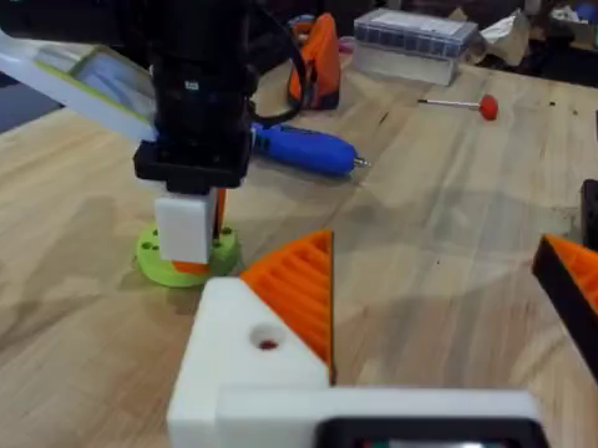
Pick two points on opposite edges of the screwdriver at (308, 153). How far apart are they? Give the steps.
Actual span: about 4.6 cm
Edge pixels: (305, 169), (314, 131)
Apparent span = sqrt((314 - 305)^2 + (169 - 131)^2) = 39 px
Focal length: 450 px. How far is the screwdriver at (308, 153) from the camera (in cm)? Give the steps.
Distance from the camera = focal length * actual span / apparent span = 450 * 4.6 / 39 = 53.1 cm
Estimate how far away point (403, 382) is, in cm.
32.5
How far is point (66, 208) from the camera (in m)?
0.467
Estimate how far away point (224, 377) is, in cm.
12.0
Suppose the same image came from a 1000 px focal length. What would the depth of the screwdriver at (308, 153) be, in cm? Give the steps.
Distance from the camera = focal length * actual span / apparent span = 1000 * 4.6 / 39 = 117.9 cm
